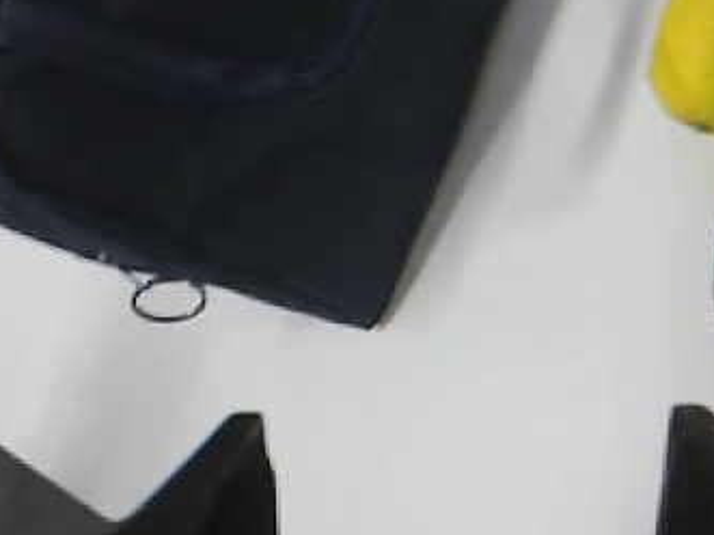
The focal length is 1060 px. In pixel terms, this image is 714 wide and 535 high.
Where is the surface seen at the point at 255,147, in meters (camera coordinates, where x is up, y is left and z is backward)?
(0.042, 0.035, -0.372)

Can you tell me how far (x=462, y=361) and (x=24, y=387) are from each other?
346mm

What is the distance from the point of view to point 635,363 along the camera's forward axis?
35.2 cm

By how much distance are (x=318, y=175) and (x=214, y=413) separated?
169 mm

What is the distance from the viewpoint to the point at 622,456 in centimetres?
34.7

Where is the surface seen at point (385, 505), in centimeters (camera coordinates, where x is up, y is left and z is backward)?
(-9.4, -1.1, -41.9)

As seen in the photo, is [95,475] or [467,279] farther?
[95,475]

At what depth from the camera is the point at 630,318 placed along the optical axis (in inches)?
14.08

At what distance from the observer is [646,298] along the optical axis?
355 millimetres

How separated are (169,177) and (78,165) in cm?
3.0

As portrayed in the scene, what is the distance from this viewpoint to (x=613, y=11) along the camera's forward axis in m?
0.40

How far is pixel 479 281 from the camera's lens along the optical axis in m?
0.41

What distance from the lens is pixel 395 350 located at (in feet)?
1.43

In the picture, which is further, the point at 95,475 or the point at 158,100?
the point at 95,475

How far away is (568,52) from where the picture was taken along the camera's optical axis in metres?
0.41

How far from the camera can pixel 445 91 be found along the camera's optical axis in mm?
416

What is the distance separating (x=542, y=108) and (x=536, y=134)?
0.43 inches

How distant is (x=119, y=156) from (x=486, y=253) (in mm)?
145

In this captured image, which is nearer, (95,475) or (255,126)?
(255,126)

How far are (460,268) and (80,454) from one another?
0.895ft

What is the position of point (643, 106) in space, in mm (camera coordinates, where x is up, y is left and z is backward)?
(59, -104, -378)
